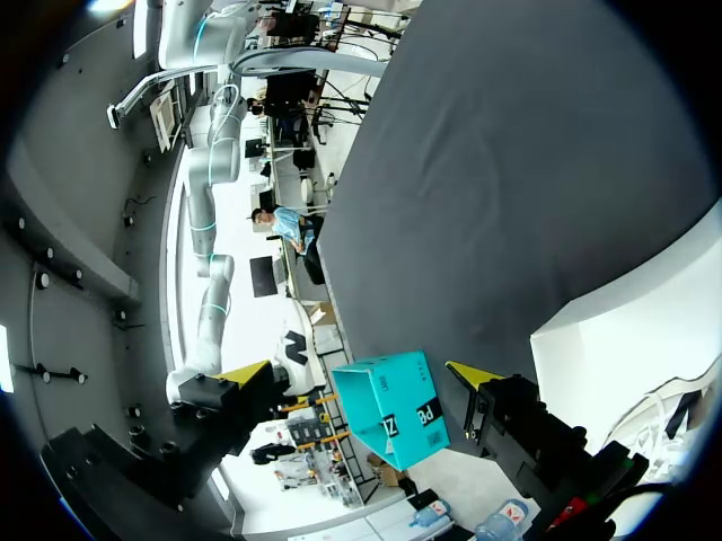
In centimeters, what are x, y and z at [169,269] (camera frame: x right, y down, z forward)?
(-266.2, -8.8, 257.8)

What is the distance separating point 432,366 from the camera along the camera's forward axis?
0.534 meters

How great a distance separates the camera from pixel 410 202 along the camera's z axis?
52.1 cm

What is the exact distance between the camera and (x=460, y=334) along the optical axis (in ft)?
1.435

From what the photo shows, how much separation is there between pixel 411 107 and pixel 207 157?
0.565 meters

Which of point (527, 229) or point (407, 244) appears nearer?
point (527, 229)

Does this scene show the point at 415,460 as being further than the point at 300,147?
No

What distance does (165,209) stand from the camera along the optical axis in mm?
2733

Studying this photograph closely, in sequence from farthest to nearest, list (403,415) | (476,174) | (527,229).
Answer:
(403,415), (476,174), (527,229)

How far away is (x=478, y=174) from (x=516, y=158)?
7.9 cm

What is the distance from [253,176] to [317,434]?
14.312 feet

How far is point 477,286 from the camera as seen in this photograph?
384mm

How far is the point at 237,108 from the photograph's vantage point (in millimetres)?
637

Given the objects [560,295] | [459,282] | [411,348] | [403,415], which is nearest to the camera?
[560,295]

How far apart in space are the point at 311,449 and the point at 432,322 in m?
2.753

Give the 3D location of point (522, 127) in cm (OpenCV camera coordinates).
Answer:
(23.5, -21.3, 23.1)

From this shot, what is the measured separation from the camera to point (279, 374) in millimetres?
584

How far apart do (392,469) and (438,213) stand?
335.0 cm

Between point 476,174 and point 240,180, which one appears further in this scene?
point 240,180

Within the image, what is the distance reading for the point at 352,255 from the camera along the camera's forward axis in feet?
2.913

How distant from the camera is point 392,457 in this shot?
512 mm

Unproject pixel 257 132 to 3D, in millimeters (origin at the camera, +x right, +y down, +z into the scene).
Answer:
(-2151, -3057, 4065)

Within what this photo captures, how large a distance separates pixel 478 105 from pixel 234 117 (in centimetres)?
76.8
